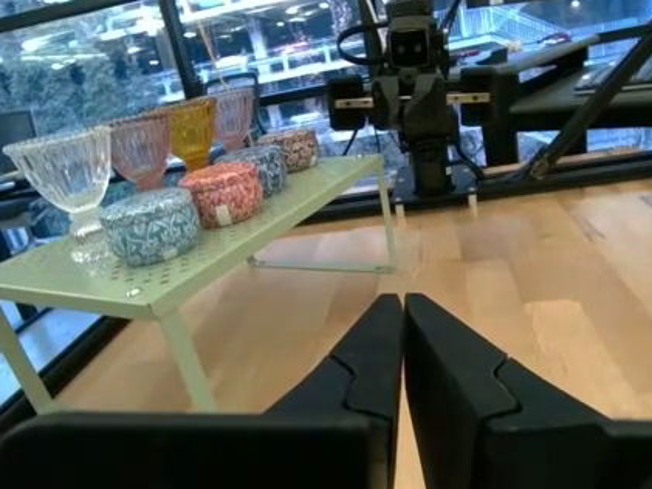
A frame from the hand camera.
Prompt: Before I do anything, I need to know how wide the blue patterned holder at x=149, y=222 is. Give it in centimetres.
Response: 6

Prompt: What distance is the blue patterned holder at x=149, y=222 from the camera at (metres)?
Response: 0.32

